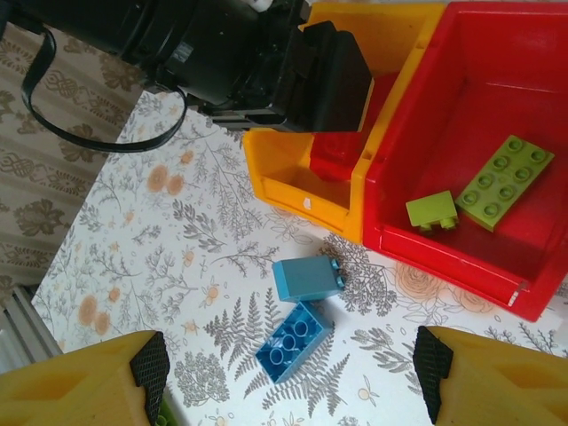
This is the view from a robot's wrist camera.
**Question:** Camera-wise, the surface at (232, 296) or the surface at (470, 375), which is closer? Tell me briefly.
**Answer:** Looks like the surface at (470, 375).

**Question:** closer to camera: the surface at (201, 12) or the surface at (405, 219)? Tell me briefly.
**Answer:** It looks like the surface at (201, 12) is nearer.

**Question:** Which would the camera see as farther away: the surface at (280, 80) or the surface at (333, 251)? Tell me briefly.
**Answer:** The surface at (333, 251) sits farther back.

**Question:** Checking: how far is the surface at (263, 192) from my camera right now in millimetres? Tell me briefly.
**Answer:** Approximately 327 millimeters.

